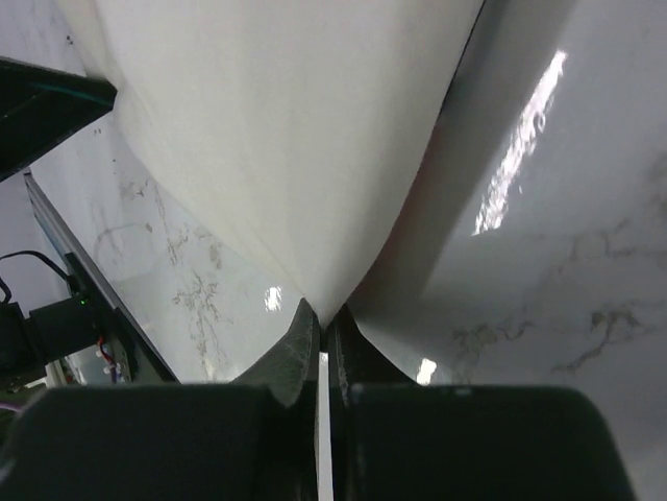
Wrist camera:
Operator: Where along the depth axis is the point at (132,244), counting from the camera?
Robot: About 12.8 inches.
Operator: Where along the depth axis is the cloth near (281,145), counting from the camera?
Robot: About 5.7 inches.
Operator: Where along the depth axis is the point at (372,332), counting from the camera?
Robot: About 5.7 inches.
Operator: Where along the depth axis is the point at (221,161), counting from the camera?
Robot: About 7.0 inches.
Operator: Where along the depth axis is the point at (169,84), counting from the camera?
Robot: About 7.5 inches.
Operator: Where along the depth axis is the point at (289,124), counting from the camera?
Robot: About 5.4 inches.
